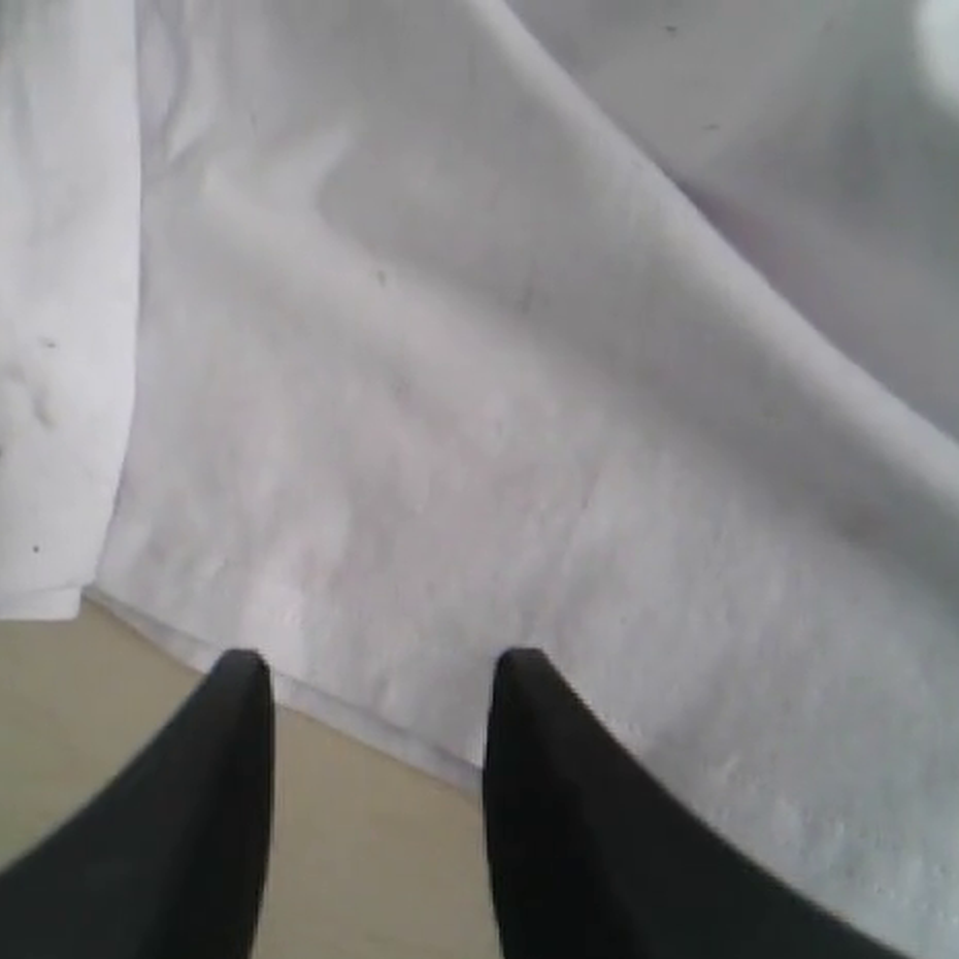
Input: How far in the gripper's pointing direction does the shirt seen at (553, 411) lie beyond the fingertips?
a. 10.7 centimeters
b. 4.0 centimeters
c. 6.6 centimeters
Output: a
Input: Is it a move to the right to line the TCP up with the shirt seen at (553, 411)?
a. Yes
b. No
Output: a
